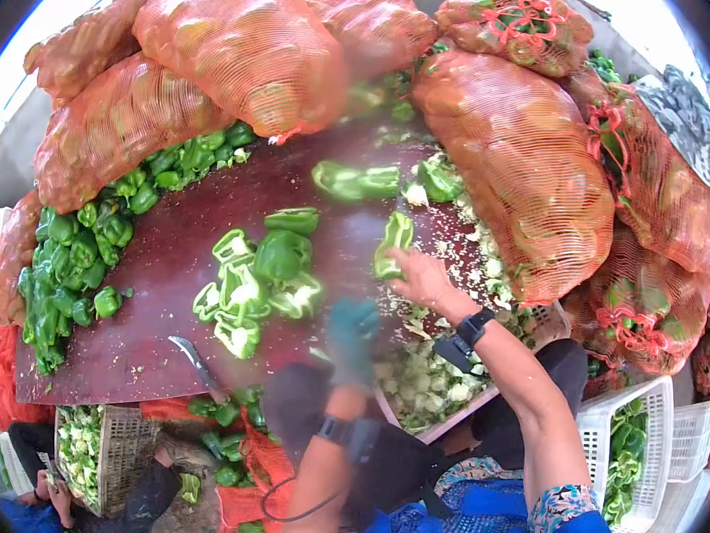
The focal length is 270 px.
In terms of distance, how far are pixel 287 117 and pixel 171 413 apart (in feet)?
3.02

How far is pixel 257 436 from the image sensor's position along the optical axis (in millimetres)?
604

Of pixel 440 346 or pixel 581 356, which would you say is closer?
pixel 440 346

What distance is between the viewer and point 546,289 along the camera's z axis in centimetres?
39.5

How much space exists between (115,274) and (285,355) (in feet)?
1.95

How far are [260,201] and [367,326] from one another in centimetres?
40.6

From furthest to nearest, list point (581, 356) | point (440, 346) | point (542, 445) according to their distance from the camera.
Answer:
1. point (581, 356)
2. point (440, 346)
3. point (542, 445)

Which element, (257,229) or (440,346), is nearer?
(440,346)

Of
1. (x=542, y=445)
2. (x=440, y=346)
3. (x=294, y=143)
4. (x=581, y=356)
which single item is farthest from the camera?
(x=294, y=143)

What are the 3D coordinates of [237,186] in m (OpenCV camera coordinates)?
(-0.308, -0.215, 0.657)

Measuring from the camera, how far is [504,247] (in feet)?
1.54

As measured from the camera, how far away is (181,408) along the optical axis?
2.162ft

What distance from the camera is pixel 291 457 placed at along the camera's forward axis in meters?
0.34

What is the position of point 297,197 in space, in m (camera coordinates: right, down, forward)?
(-0.140, -0.169, 0.643)

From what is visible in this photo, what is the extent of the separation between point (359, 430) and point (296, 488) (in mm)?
137

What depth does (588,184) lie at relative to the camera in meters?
0.35

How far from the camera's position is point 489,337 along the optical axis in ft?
1.06

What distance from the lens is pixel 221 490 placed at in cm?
55.6

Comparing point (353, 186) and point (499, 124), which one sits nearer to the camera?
point (499, 124)

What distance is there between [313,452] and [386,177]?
0.56 m

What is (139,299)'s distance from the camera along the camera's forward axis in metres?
0.53

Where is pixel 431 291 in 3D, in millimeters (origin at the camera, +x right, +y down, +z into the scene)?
(117, 37, 405)

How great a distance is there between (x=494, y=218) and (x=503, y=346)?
281 mm
